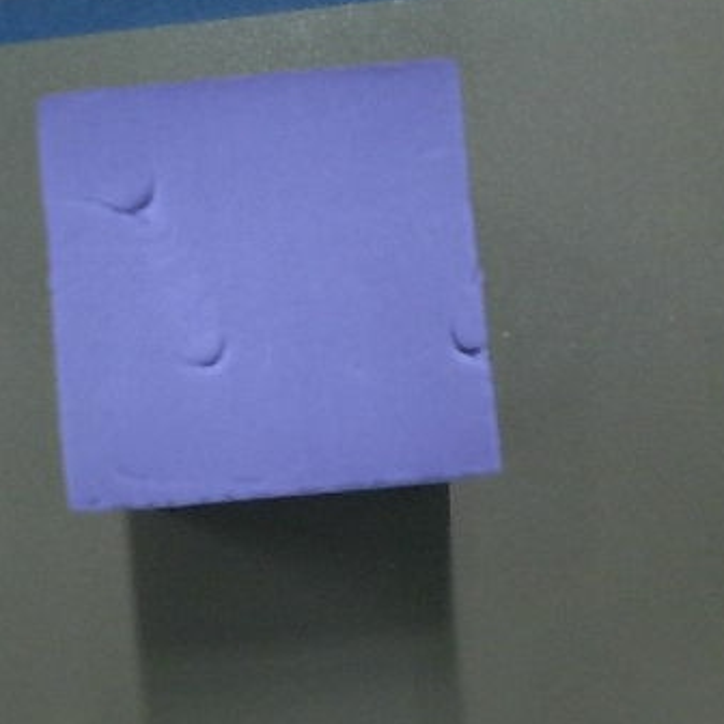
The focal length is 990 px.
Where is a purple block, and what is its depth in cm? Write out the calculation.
Position in the image: (268, 272)
Opposite edges: (51, 305), (476, 267)
Size in the image = √((476 - 51)² + (305 - 267)²) = 427 px
Real size ≈ 6.0 cm
Distance from the camera = focal length · real size / size in the image = 990 · 6.0 / 427 = 13.9 cm
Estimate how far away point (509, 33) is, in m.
0.203
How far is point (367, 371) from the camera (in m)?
0.139
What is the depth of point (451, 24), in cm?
20.3
